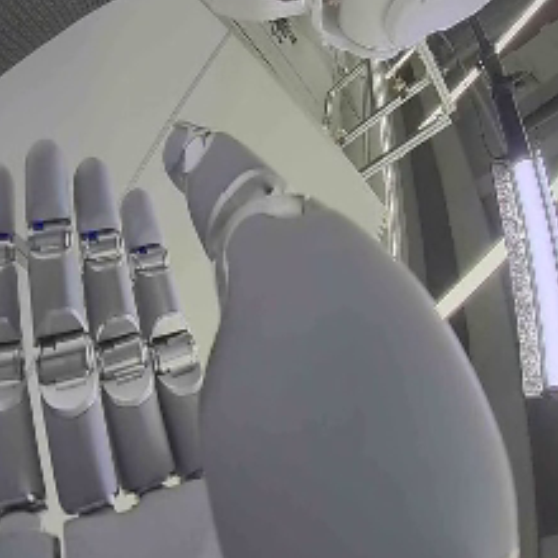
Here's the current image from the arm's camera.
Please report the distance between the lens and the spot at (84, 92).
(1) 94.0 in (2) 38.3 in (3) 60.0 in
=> 2
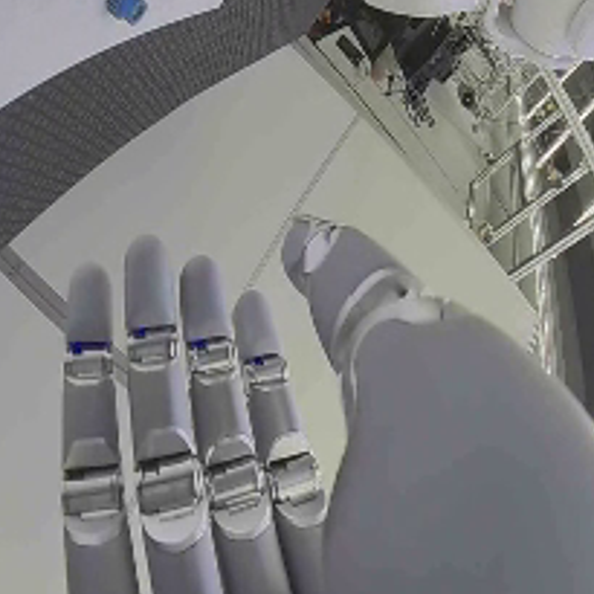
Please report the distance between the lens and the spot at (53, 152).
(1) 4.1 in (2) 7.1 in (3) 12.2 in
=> 3
